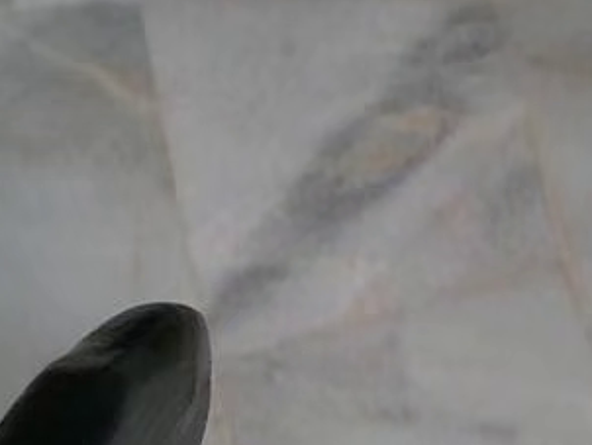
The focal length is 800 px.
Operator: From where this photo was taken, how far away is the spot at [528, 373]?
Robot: ~646 millimeters
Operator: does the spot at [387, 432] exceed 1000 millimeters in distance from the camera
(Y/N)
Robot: N
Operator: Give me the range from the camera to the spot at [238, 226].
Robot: ~726 millimeters
